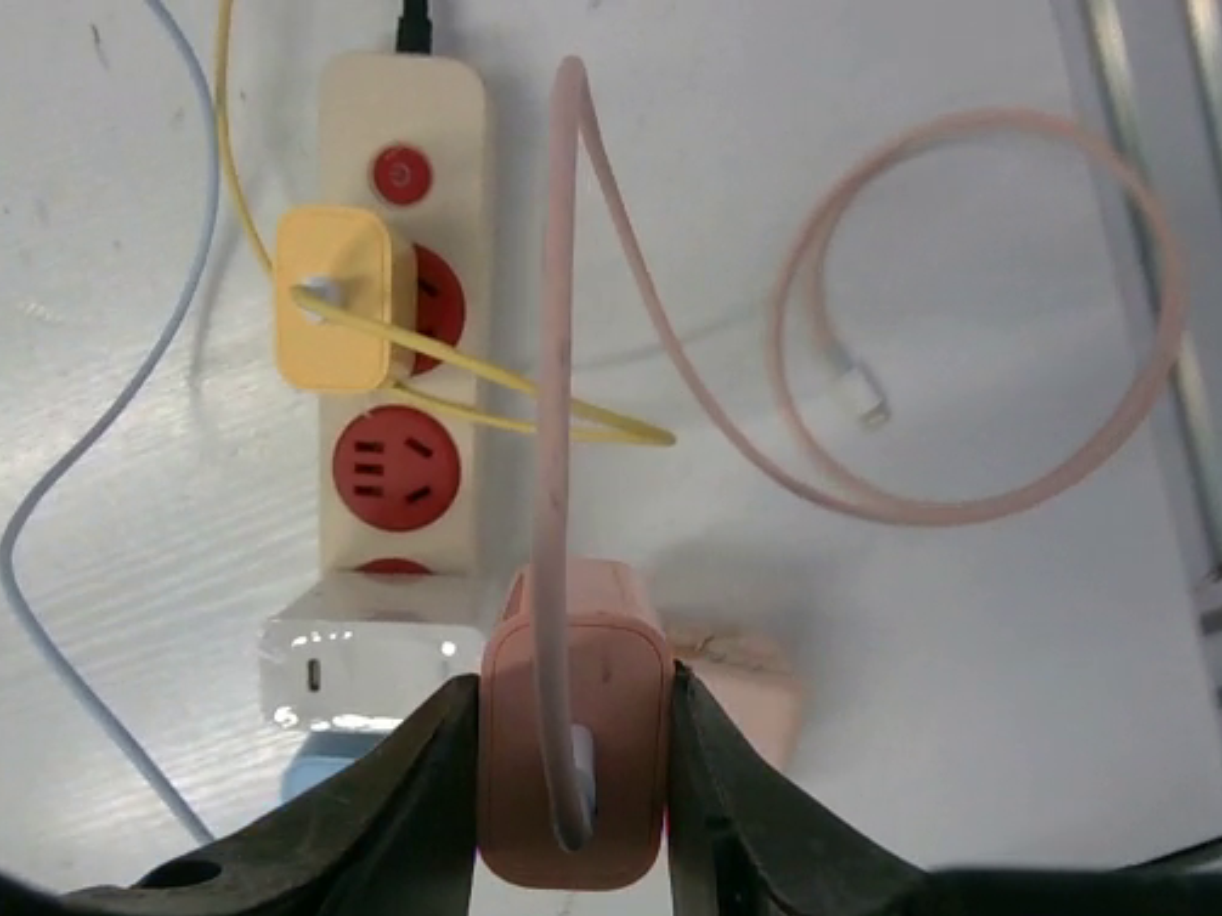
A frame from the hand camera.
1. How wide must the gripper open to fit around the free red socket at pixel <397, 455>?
3.7 cm
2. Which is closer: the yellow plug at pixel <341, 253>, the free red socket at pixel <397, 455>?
the yellow plug
